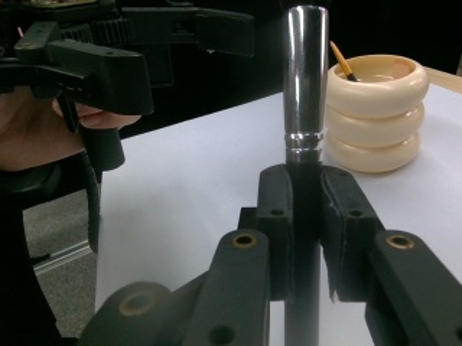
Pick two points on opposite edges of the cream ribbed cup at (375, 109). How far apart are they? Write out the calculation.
Actual span ≈ 12.8 cm
Endpoints: (372, 172), (379, 56)
Span in pixels = √((379 − 372)² + (172 − 56)²) = 116 px
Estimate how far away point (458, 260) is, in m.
0.234
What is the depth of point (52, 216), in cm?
160.6
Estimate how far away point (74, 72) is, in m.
0.118
